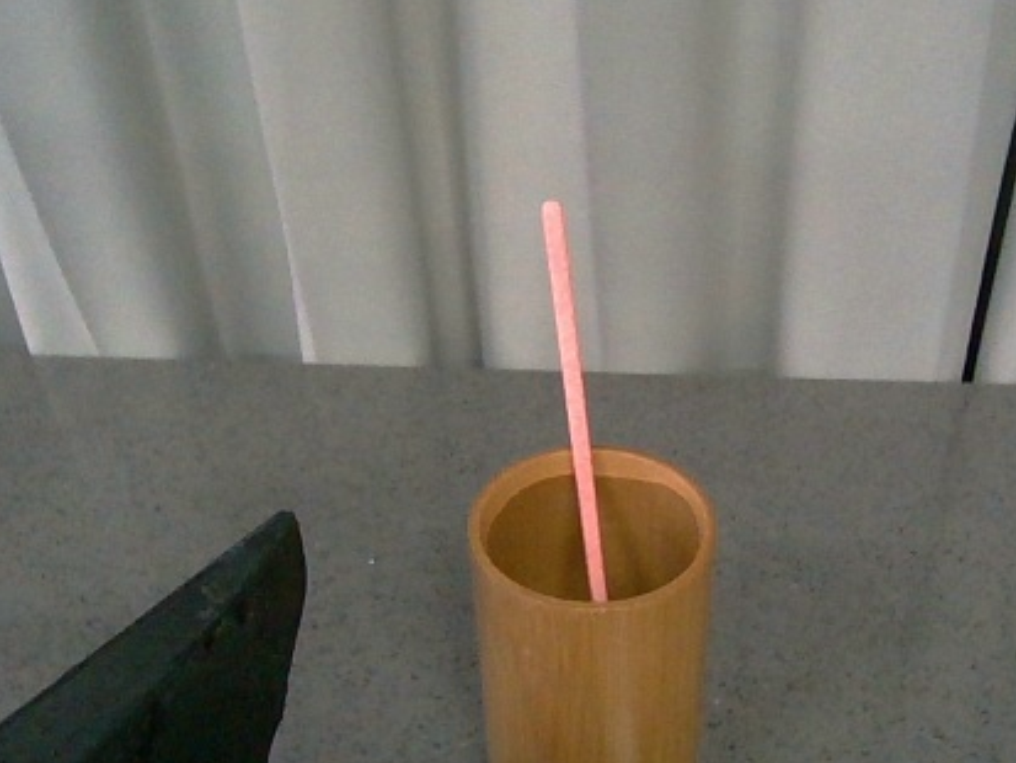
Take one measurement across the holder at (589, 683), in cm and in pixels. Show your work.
Real size ≈ 7.4 cm
Edge pixels: (480, 655), (704, 655)
Size in pixels = 704 − 480 = 224 px
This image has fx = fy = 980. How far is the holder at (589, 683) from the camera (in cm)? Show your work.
Distance = focal length × real size / size in pixels = 980 × 7.4 / 224 = 32.4 cm
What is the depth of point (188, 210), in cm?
66.5
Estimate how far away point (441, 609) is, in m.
0.466
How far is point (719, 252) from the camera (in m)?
0.631
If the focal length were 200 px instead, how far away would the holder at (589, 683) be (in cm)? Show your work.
Distance = focal length × real size / size in pixels = 200 × 7.4 / 224 = 6.6 cm
